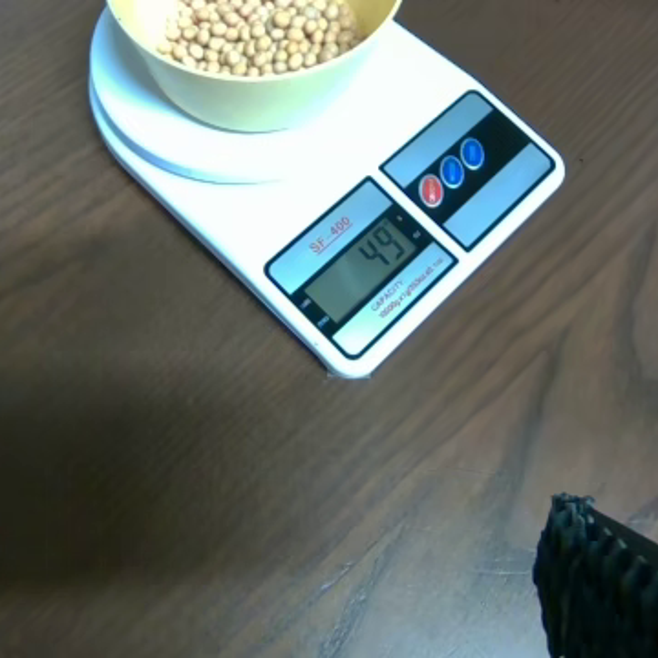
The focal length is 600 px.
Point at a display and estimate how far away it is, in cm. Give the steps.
Position in the image: (381, 249)
Endpoints: (344, 252), (376, 285)
Size in the image = √((376 - 344)² + (285 - 252)²) = 46 px
Actual size ≈ 1.9 cm
Distance from the camera = focal length × actual size / size in the image = 600 × 1.9 / 46 = 24.8 cm
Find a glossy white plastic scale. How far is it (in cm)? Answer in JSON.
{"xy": [247, 185], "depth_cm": 26.0}
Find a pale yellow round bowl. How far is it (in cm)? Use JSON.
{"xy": [267, 103], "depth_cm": 22.4}
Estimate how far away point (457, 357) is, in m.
0.255
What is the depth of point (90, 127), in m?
0.302
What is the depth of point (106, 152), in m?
0.296
